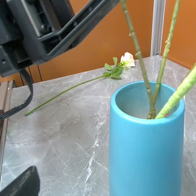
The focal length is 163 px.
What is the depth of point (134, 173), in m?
0.15
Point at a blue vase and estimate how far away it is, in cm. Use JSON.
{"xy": [146, 154], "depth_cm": 13.8}
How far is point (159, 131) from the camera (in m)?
0.13
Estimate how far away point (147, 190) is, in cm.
15.3
